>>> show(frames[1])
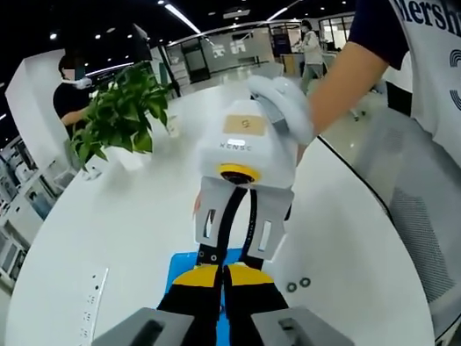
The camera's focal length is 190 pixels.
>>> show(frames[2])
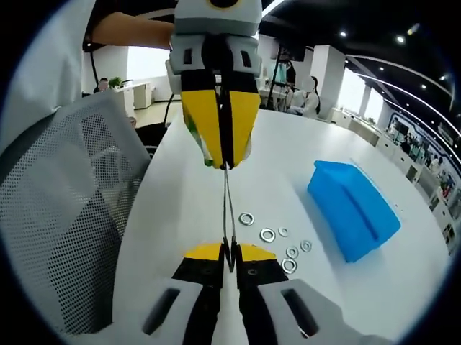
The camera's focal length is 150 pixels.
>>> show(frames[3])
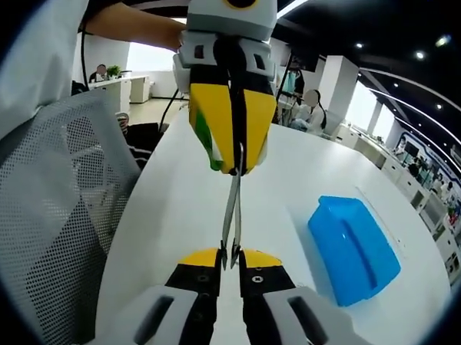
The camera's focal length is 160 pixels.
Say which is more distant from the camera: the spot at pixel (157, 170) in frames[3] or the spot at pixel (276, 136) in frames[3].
spot at pixel (276, 136) in frames[3]
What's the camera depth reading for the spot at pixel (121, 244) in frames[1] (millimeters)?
342
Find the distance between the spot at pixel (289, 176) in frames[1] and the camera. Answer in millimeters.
123
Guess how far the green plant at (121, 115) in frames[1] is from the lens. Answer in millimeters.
430
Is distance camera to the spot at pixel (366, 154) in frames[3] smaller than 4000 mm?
yes
